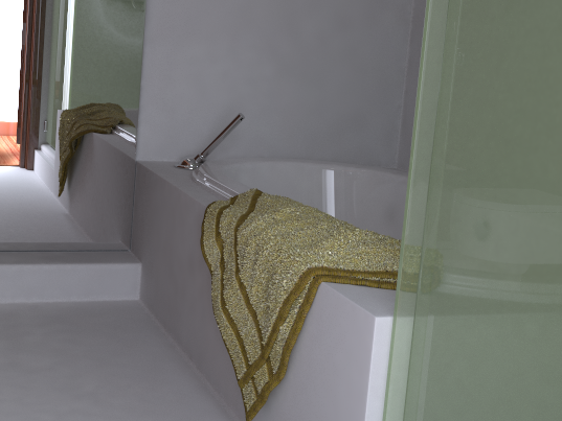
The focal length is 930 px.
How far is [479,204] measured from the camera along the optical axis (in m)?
1.47

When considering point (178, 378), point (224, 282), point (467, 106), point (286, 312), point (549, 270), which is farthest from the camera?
point (178, 378)

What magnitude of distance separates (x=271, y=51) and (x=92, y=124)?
709 millimetres

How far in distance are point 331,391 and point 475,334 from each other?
0.42 metres

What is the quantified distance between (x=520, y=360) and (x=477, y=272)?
0.53 feet

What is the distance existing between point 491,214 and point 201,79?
1.99 meters

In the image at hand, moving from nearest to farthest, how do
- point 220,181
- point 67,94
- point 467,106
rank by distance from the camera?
1. point 467,106
2. point 220,181
3. point 67,94

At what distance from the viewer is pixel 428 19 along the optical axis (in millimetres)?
1548

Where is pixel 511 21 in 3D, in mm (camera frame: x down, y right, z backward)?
(-285, 346, -1395)

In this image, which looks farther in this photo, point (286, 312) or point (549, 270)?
point (286, 312)

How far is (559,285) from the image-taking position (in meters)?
1.30

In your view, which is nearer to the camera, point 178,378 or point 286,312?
point 286,312

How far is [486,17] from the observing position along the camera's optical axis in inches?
57.2

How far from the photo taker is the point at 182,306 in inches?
107

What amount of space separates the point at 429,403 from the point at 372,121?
2.08 meters

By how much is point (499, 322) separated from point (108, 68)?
2035 millimetres

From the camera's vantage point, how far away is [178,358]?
2.65 metres

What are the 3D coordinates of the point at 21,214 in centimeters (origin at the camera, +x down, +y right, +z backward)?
(1, -88, -311)

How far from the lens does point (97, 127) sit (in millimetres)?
3150

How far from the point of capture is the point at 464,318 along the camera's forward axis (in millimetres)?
1512

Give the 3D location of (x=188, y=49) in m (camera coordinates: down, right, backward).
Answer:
(-0.57, -0.33, -3.24)

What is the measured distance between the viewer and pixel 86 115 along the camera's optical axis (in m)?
3.12

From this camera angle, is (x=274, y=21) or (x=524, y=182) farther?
(x=274, y=21)
